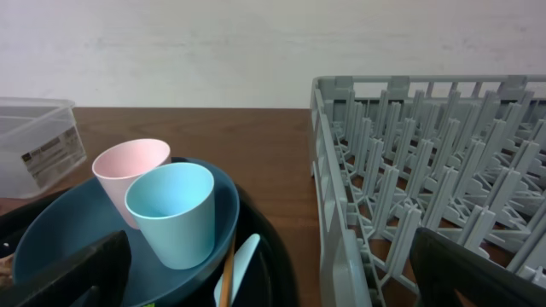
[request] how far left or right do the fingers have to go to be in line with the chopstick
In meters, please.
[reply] About 0.038 m left, I think.
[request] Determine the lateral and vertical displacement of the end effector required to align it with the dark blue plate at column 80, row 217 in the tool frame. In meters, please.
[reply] Go 0.207 m left and 0.117 m down.
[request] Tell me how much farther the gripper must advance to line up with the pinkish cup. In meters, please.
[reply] Approximately 0.205 m.
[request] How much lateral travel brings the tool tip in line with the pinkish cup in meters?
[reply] 0.152 m left, roughly.
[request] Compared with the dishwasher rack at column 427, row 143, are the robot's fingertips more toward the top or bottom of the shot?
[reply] The robot's fingertips are closer to the bottom edge than the dishwasher rack at column 427, row 143.
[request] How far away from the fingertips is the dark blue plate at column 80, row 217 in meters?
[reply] Something like 0.292 m.
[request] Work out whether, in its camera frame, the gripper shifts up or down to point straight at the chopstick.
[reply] In the picture, down.
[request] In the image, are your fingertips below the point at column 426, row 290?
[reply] No.
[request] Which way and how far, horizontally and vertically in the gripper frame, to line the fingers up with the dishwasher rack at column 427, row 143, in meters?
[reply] The gripper should go 0.164 m right and 0.041 m down.
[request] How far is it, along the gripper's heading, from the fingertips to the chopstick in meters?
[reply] About 0.110 m along the axis.
